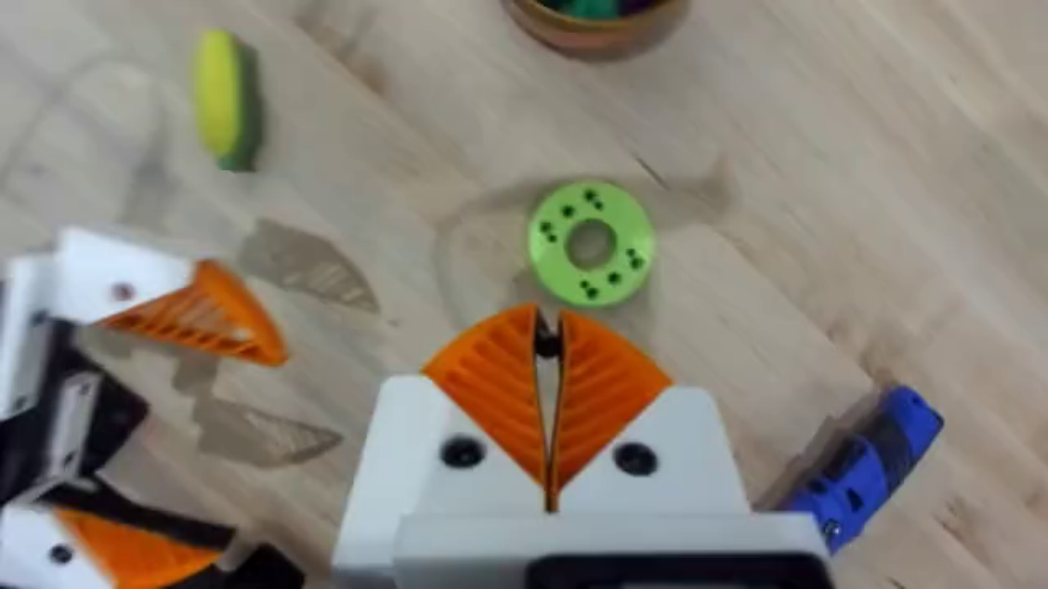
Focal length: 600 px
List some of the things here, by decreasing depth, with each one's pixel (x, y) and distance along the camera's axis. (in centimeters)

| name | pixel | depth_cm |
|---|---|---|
| blue tool | [850, 486] | 44.9 |
| green ring | [570, 205] | 42.3 |
| yellow green sponge | [228, 100] | 39.0 |
| brown bowl | [642, 30] | 35.6 |

